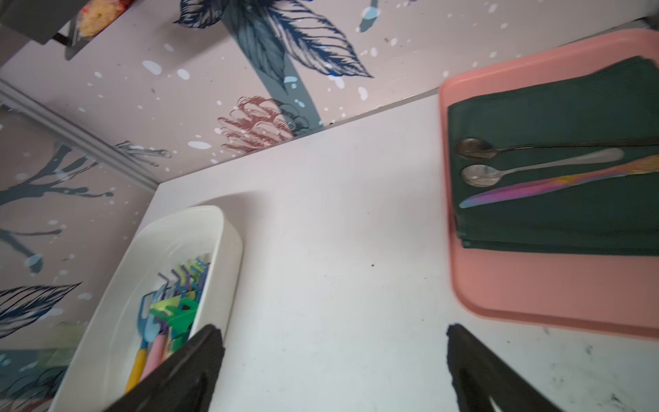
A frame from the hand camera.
Tell me if the pink tray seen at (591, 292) is further right than the fingers. True or false?
true
Would moving the gripper 3.2 inches in its pointing direction leave it still before the pink tray? True or false?
true
